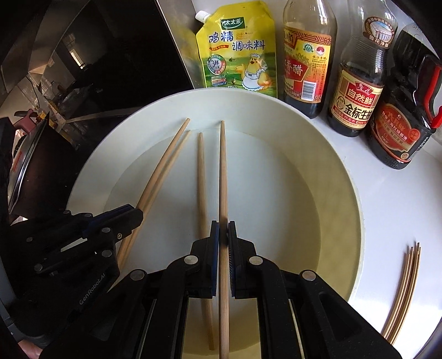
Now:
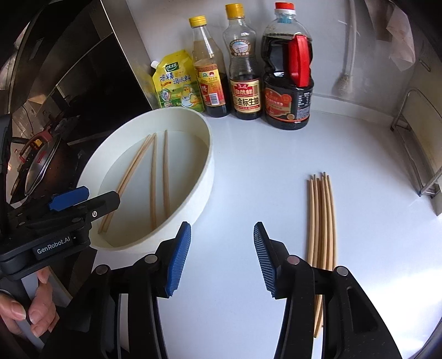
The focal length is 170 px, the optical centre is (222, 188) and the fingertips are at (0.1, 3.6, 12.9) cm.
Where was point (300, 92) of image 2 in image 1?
[429, 133]
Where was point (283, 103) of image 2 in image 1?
[408, 138]
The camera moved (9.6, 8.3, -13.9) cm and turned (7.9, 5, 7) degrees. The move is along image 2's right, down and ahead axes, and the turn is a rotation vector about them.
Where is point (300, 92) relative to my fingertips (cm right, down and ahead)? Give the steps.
In image 1: (429, 133)
Lens distortion: too large to triangulate
Depth ≈ 23.8 cm
Right of the camera ≈ 13.7 cm
Down from the camera ≈ -16.7 cm
From the fingertips = (right, down, depth) - fingertips = (13.7, -16.7, 23.8) - (0.1, 3.6, 12.9) = (13.6, -20.3, 10.9) cm
Would closing now pinch that exact spot? no
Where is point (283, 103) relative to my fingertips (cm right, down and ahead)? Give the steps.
In image 1: (408, 138)
Lens distortion: too large to triangulate
Depth ≈ 26.7 cm
Right of the camera ≈ 11.1 cm
Down from the camera ≈ -15.5 cm
From the fingertips = (right, down, depth) - fingertips = (11.1, -15.5, 26.7) - (0.1, 3.6, 12.9) = (11.0, -19.1, 13.8) cm
Would closing now pinch that exact spot? no
